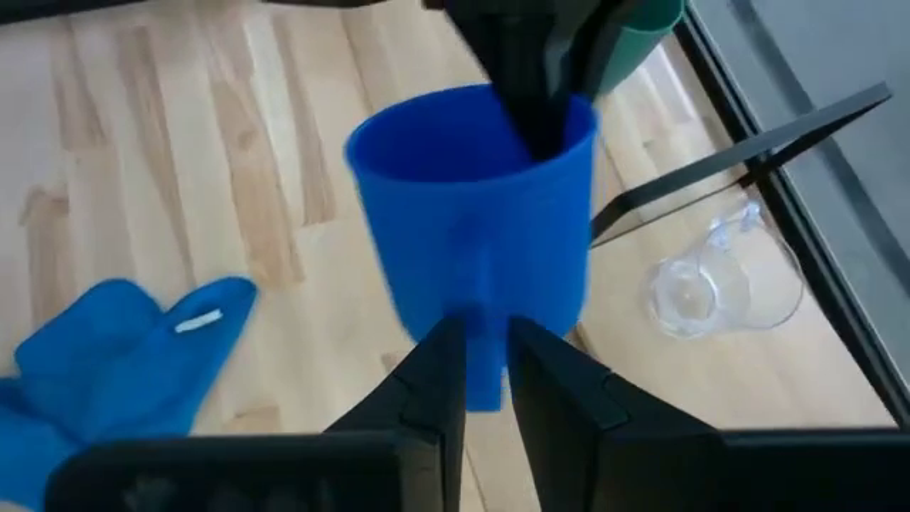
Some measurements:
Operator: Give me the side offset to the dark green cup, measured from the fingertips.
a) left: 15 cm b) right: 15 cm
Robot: b)
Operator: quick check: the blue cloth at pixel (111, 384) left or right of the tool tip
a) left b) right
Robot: a)
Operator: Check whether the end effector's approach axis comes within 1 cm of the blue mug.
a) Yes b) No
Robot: b)
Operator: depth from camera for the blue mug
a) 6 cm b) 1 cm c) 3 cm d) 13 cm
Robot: d)
